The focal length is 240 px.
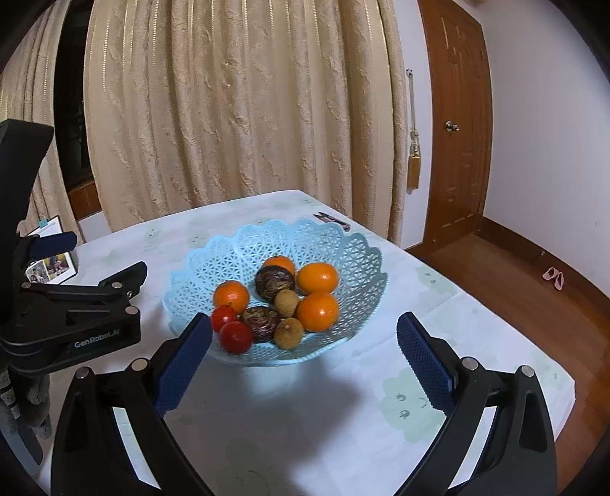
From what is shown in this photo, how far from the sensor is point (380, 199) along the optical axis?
92.3 cm

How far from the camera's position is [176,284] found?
0.690ft

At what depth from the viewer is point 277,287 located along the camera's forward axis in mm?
228

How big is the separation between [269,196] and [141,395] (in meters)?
0.553

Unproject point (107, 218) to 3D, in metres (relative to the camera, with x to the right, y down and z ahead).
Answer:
(-0.615, -0.100, 0.546)

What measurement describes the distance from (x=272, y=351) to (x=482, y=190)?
229.9 cm

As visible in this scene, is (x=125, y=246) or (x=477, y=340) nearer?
(x=477, y=340)

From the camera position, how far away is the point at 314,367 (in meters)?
0.176

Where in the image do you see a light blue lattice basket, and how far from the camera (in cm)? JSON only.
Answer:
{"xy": [343, 244], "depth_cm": 27.1}

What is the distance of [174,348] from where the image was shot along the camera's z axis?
0.242 feet

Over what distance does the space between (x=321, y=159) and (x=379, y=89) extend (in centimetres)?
37.5

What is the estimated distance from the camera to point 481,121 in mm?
1273

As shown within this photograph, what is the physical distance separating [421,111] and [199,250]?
4.327 ft

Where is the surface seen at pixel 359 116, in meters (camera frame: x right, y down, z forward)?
(0.219, -0.511, 0.777)

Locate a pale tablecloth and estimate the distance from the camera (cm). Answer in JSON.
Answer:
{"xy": [305, 427], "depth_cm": 13.0}

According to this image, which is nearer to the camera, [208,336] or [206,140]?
[208,336]

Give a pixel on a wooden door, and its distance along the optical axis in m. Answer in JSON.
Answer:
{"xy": [456, 130], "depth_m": 1.131}

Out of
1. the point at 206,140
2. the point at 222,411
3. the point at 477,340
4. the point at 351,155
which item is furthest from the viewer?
the point at 351,155

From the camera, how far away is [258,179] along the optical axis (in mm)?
749

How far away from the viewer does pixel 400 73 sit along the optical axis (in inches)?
26.89
